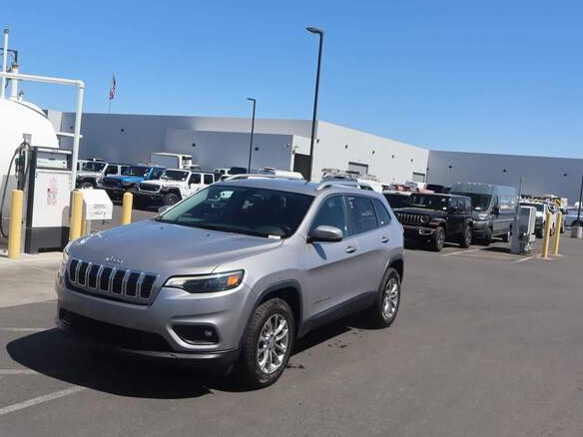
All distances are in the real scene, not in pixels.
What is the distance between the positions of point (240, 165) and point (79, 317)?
49728 mm

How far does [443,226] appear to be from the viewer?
18.8 m

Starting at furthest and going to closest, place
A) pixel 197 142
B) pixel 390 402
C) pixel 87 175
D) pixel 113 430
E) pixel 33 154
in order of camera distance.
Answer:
pixel 197 142, pixel 87 175, pixel 33 154, pixel 390 402, pixel 113 430

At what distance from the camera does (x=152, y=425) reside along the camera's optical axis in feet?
13.8

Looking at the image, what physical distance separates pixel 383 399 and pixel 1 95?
429 inches

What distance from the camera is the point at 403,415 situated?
4743mm

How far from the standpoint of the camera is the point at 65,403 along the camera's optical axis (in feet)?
14.7

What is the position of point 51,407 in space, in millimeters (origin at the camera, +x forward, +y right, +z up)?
(4404, -1733, -1366)

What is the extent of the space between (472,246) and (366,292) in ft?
52.7

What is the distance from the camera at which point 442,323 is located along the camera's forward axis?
8.11m

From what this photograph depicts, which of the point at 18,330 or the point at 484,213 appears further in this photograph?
the point at 484,213

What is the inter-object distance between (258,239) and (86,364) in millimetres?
1859

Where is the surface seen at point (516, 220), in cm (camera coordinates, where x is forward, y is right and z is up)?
(2033, 756, -8)

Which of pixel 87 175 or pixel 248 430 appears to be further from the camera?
pixel 87 175

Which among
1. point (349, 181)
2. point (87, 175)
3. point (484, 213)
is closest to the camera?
point (349, 181)

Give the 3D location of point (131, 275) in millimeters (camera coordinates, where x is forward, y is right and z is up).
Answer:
(4538, -1195, -428)

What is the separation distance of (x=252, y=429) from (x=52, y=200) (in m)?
8.40

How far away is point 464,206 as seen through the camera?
67.8ft

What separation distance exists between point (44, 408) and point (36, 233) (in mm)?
7439

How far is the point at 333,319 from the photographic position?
6.13 m

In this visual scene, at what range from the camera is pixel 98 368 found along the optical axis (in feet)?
17.2

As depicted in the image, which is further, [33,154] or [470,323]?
[33,154]

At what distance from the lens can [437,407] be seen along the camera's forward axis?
16.3 feet
